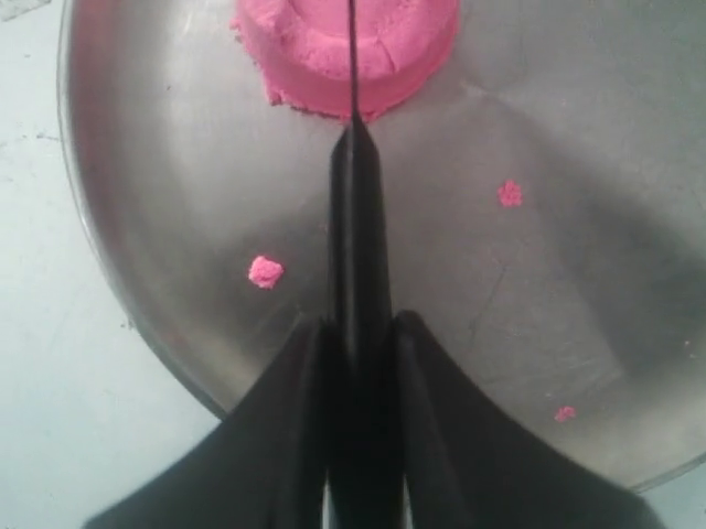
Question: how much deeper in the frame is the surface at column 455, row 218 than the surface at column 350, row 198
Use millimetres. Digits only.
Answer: 60

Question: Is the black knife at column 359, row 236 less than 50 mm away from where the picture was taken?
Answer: No

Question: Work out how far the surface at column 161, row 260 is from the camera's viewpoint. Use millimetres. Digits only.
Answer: 159

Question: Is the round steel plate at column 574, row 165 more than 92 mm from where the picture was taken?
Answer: Yes

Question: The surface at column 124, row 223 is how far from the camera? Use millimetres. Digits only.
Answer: 158

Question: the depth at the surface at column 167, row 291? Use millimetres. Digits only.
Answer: 159

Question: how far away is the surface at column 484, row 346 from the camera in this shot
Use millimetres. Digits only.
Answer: 171

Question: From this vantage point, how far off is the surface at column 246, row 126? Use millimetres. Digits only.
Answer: 168

